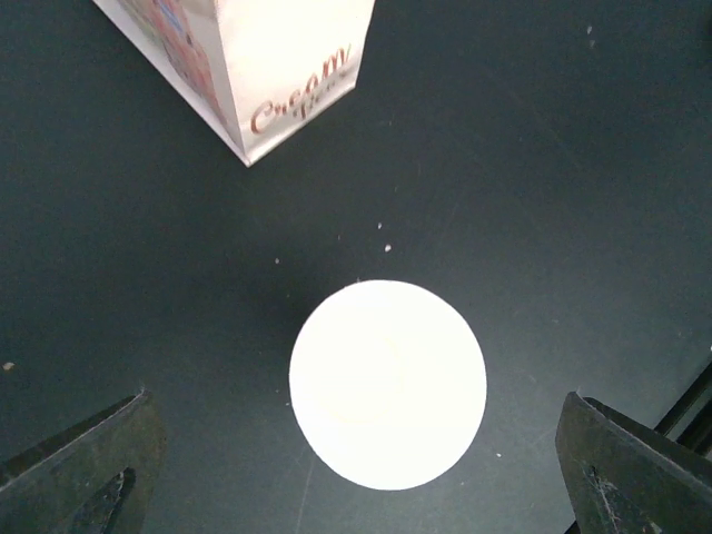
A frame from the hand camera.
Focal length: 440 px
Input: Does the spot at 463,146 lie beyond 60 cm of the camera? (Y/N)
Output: N.
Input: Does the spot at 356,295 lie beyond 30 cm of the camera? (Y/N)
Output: N.
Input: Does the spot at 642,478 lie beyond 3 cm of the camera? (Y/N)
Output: Y.
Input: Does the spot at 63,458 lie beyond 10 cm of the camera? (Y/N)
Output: N.
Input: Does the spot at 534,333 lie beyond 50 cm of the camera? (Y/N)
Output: N.
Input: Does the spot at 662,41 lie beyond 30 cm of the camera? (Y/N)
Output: Y.
